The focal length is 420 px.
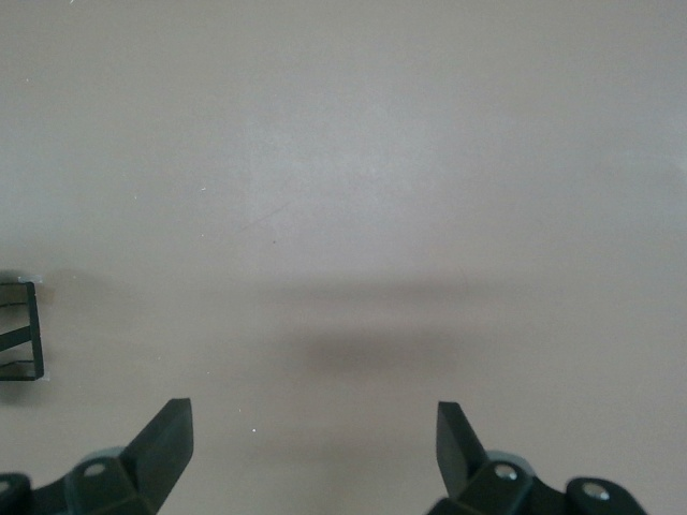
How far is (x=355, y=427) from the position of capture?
55.6 centimetres

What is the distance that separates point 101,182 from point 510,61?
0.54m

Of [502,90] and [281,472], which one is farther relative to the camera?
[281,472]

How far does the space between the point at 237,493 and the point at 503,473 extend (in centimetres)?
57.2

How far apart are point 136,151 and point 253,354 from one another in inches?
11.82

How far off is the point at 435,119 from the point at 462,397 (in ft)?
1.18

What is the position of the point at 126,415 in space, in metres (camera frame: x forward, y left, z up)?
(0.561, 0.300, -0.213)

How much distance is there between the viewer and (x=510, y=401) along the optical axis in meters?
0.55

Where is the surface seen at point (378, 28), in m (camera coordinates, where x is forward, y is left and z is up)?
(0.502, -0.039, 0.281)

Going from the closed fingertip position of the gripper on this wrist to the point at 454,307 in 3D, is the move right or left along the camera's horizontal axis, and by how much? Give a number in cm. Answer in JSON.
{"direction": "right", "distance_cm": 15.1}

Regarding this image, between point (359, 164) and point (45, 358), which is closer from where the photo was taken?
point (359, 164)

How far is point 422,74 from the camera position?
50.7cm

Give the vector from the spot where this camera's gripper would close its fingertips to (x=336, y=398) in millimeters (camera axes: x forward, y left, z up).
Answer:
(389, 2, -126)

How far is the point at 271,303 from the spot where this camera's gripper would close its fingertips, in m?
0.39

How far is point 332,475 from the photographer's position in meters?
0.56

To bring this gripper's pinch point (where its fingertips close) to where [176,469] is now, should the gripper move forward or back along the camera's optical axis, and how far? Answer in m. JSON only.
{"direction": "back", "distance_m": 0.028}

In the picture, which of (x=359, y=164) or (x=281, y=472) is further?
(x=281, y=472)

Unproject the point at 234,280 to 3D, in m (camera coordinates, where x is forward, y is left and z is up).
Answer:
(0.539, 0.145, -0.028)

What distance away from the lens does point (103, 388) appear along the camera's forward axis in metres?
0.56

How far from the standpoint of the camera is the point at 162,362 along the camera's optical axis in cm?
55.2

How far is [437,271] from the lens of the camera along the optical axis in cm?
53.2

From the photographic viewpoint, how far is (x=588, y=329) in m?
0.54

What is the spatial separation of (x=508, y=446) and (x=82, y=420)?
0.58 metres

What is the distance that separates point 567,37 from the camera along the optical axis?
0.50 metres

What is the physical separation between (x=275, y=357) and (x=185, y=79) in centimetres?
37.1
